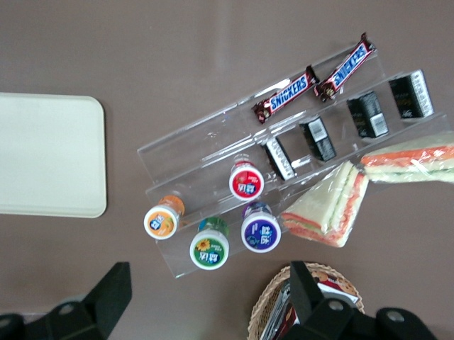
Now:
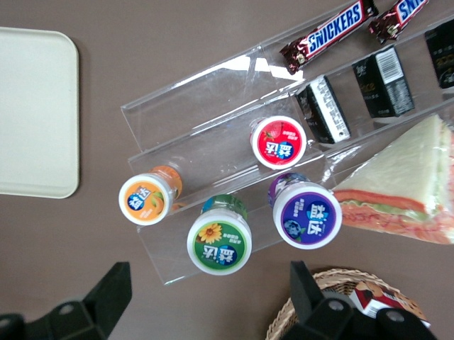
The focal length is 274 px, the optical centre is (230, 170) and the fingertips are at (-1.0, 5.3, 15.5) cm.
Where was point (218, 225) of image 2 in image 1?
[208, 240]
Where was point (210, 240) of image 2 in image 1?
[203, 249]
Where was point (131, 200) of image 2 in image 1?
[152, 223]
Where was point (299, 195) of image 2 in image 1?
[255, 221]
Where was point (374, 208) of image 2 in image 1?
[303, 226]
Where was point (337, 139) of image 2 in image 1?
[286, 178]
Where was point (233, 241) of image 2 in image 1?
[217, 249]
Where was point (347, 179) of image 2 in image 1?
[293, 205]
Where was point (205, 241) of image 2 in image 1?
[200, 250]
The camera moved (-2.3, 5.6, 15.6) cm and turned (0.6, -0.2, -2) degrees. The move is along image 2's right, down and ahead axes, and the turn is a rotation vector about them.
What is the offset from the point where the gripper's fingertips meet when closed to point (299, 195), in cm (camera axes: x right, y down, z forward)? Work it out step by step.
Match in image 1: (255, 221)
Lens distortion: small
Without the rotation = (255, 221) rotated by (-0.6, 0.2, 2) degrees = (254, 225)
Parallax in x = 254 - 299 = -45 px
Pixels from centre = 254 - 230 = 24 px
Depth = (focal length * move right - pixels from centre * move ahead) / parallax = (274 * (-2.3) - 24 * 15.6) / (-45) = (-630.2 - 374.4) / (-45) = -1004.6 / (-45) = 22.3 cm
Right of the camera = (x - centre x) * depth / focal length = (299 - 230) * 22.3 / 274 = 5.6 cm
Down from the camera = (y - centre y) * depth / focal length = (195 - 170) * 22.3 / 274 = 2.0 cm
Offset = (right, down, depth) - fingertips = (5.6, 2.0, 22.3) - (-1.0, 5.3, 15.5) = (6.6, -3.3, 6.8) cm
If I closed now, would that point be between the fingertips? no
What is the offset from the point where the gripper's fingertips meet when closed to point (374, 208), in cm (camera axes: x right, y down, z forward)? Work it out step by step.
Match in image 1: (303, 226)
Lens distortion: small
Without the rotation = (303, 226) rotated by (-0.6, 0.2, 2) degrees = (302, 232)
Parallax in x = 302 - 374 = -72 px
Pixels from centre = 302 - 230 = 72 px
Depth = (focal length * move right - pixels from centre * move ahead) / parallax = (274 * (-2.3) - 72 * 15.6) / (-72) = (-630.2 - 1123.2) / (-72) = -1753.4 / (-72) = 24.4 cm
Right of the camera = (x - centre x) * depth / focal length = (374 - 230) * 24.4 / 274 = 12.8 cm
Down from the camera = (y - centre y) * depth / focal length = (208 - 170) * 24.4 / 274 = 3.4 cm
Offset = (right, down, depth) - fingertips = (12.8, 3.4, 24.4) - (-1.0, 5.3, 15.5) = (13.8, -1.9, 8.9) cm
If I closed now, would that point be between the fingertips? no
